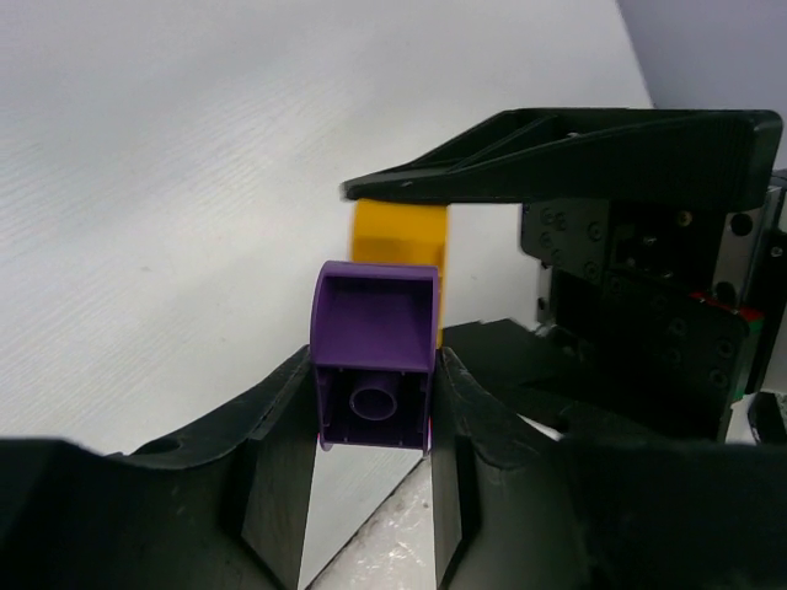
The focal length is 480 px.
- open gripper how much for the purple lego at (x=373, y=344)? Tell me briefly.
- 3.1 cm wide.
- Checking: how far is the orange-yellow lego at (x=391, y=232) from my camera right now? Answer in a sentence.
- I'd estimate 15.4 cm.
- Quick one: depth of the purple lego at (x=373, y=344)? Tell me briefly.
- Looks like 12.3 cm.
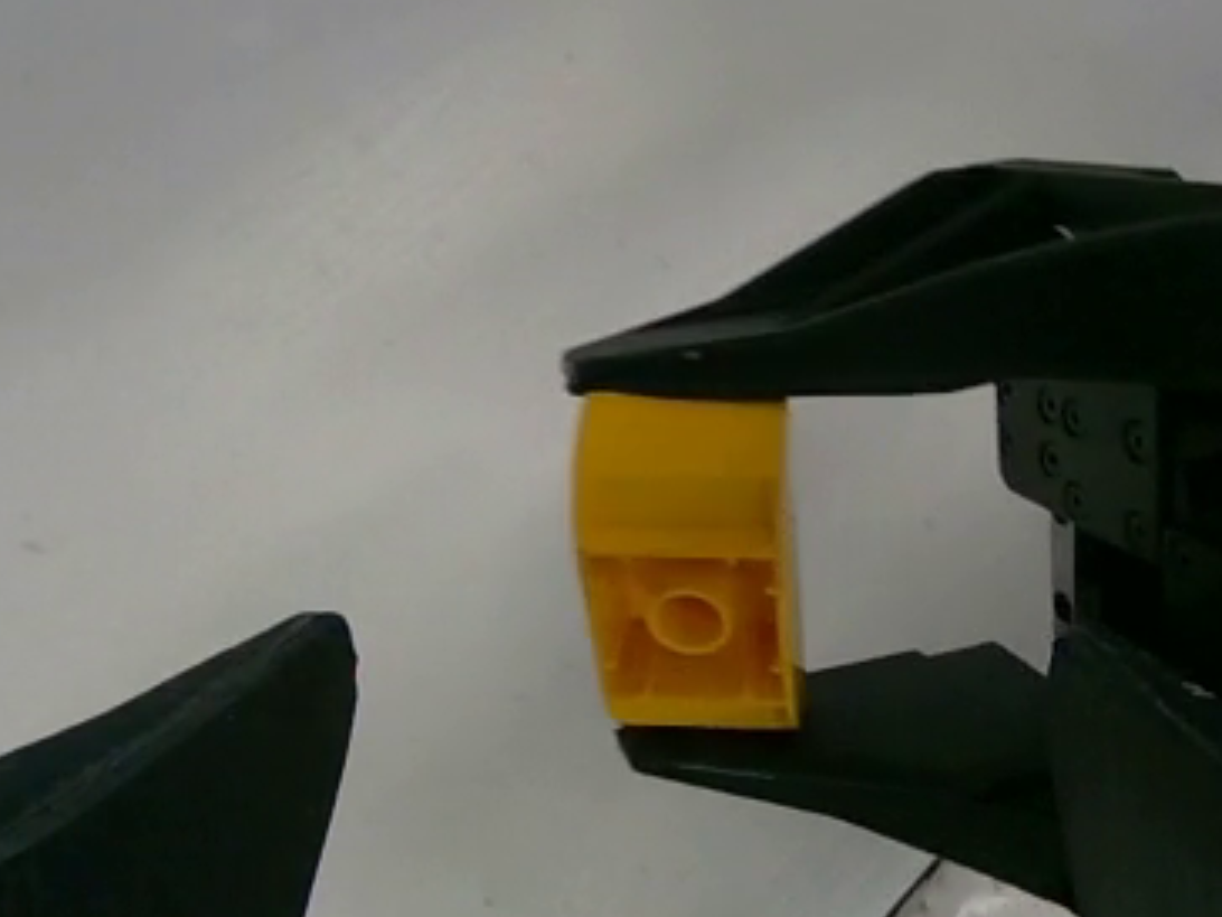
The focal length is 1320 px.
- open gripper how much for the orange-yellow lego at (x=679, y=485)? Tell me briefly.
- 3.2 cm wide.
- Checking: how far is the orange-yellow lego at (x=679, y=485) from my camera right now? Answer in a sentence.
- I'd estimate 19.2 cm.
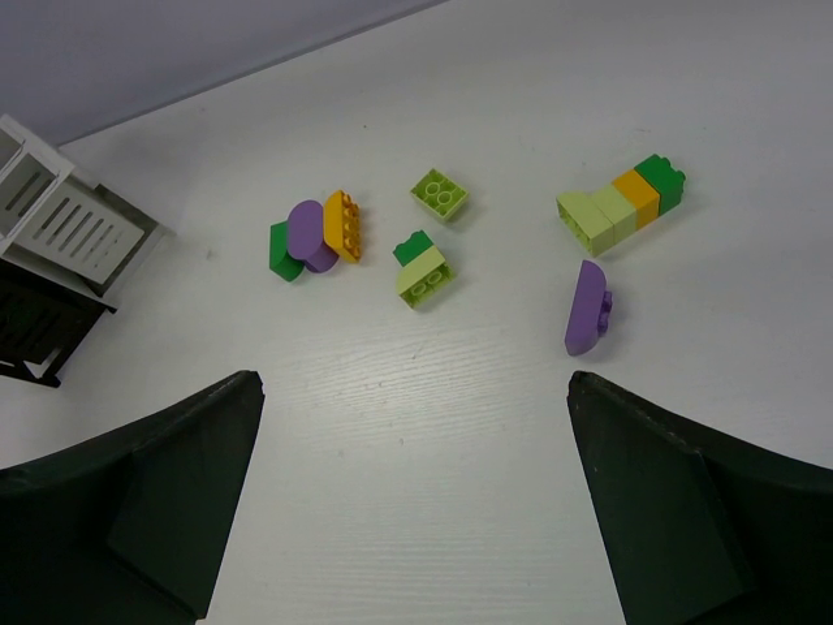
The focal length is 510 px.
- Checking: how far is the lime-green brick at (x=579, y=214) from my camera right now? Answer in a sentence.
- I'd estimate 37.7 cm.
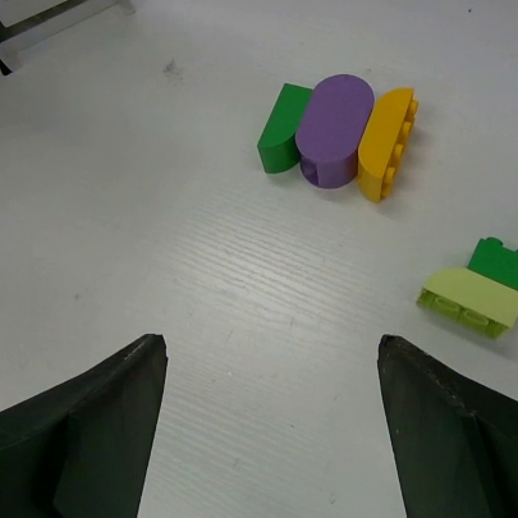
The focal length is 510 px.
- Checking: how far is the small lime-green plastic toy brick at (x=462, y=296) from my camera right now? Answer in a sentence.
- I'd estimate 25.2 cm.
